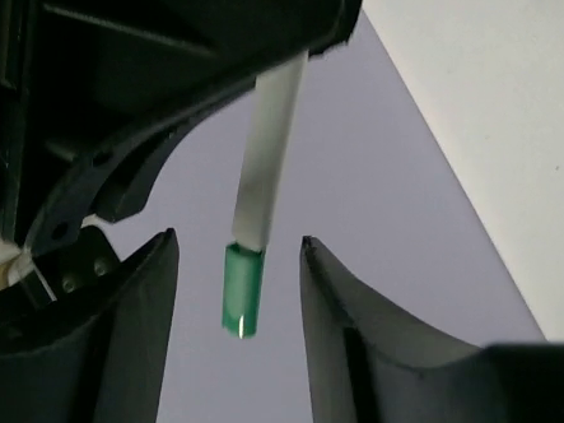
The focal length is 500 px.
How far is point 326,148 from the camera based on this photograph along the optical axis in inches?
27.30

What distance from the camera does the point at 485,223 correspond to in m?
0.653

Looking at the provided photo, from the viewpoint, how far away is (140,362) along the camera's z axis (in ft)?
0.352

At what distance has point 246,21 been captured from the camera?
0.397 ft

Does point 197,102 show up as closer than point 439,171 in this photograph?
Yes

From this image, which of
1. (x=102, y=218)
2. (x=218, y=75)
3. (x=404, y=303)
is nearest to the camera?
(x=218, y=75)

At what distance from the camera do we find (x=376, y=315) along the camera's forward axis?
8.9 centimetres

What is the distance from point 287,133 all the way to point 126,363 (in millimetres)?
71

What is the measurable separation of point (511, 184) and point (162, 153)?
0.457 meters

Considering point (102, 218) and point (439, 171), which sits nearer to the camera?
point (102, 218)

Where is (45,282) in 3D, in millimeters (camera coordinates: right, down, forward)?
(-91, 27, 188)

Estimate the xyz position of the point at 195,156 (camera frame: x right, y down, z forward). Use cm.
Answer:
(-12.3, -7.9, 70.1)

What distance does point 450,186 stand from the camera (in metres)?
0.680

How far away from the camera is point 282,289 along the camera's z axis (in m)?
0.678

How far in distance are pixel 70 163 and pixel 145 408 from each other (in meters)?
0.073

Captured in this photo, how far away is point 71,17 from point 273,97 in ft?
0.191

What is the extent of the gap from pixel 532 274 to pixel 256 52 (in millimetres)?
566

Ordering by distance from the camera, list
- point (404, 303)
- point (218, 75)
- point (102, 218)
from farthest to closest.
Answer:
point (404, 303)
point (102, 218)
point (218, 75)

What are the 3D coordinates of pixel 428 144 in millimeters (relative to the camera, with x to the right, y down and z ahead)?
(200, -92, 687)

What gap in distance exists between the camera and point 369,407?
0.205 ft

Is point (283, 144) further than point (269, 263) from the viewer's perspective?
No

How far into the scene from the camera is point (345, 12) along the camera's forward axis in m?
0.119

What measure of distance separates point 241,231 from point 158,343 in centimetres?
3.9
